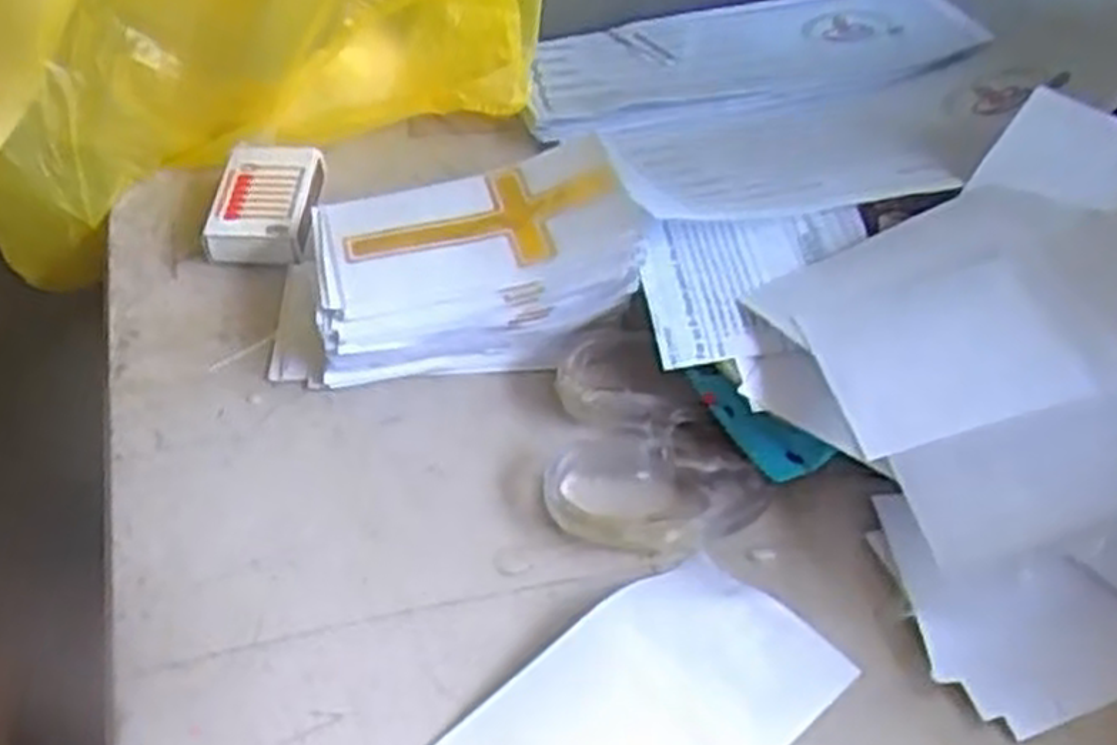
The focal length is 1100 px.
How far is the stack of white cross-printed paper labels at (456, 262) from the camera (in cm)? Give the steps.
Opposite edges: (277, 332), (646, 237)
Actual span ≈ 13.6 cm
Apparent span = √((646 - 277)² + (332 - 237)²) = 381 px
Distance = focal length × actual span / apparent span = 1100 × 13.6 / 381 = 39.3 cm
